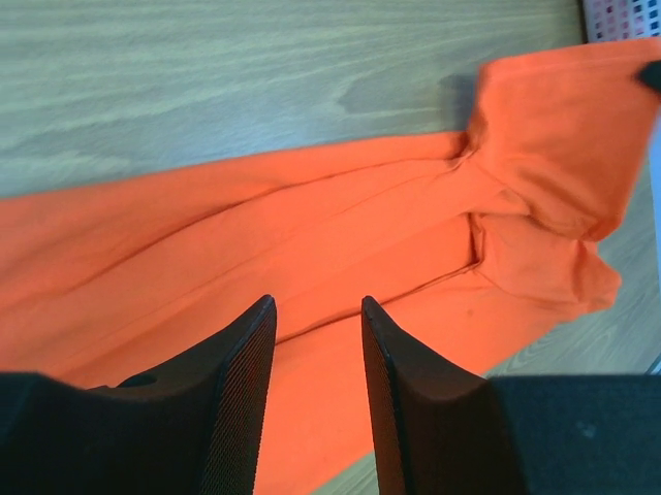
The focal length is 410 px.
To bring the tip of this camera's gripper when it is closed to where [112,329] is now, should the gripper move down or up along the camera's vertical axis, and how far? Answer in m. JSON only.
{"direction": "down", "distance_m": 0.020}

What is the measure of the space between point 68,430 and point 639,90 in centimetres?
40.7

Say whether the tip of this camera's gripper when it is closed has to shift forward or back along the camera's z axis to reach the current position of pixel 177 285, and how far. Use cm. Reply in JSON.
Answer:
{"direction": "forward", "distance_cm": 6.8}

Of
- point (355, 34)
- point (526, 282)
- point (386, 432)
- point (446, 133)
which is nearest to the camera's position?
point (386, 432)

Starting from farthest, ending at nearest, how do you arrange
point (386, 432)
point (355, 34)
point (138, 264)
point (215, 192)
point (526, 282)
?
point (526, 282)
point (355, 34)
point (215, 192)
point (138, 264)
point (386, 432)

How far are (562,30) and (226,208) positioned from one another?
0.436m

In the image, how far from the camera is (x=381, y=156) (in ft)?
0.964

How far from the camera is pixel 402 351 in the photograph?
92 millimetres

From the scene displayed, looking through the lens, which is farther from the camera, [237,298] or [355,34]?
[355,34]

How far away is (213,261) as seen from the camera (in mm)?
226

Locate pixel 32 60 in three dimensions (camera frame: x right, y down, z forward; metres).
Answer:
(-0.136, -0.087, 0.180)

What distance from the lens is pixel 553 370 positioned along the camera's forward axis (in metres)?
0.457

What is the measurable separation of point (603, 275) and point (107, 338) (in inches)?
18.26

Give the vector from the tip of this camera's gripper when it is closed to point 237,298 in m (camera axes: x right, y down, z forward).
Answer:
(-0.050, 0.008, 0.087)

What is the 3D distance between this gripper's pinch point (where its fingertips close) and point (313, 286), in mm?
118

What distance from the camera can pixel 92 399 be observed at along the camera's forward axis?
0.042 meters

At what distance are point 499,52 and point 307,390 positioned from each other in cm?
34.8

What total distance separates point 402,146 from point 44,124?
221 millimetres

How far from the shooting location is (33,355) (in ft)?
0.601

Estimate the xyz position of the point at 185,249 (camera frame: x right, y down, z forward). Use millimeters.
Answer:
(-79, -2, 216)

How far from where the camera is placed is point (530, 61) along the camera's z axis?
1.023ft

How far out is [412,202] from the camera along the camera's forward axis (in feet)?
0.963

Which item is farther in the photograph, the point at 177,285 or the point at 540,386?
the point at 177,285

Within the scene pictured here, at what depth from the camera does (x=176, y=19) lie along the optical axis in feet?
0.702

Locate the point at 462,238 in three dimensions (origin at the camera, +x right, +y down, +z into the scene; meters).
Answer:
(0.113, -0.012, 0.353)

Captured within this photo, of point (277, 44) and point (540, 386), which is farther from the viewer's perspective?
point (277, 44)

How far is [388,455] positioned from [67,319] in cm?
17.9
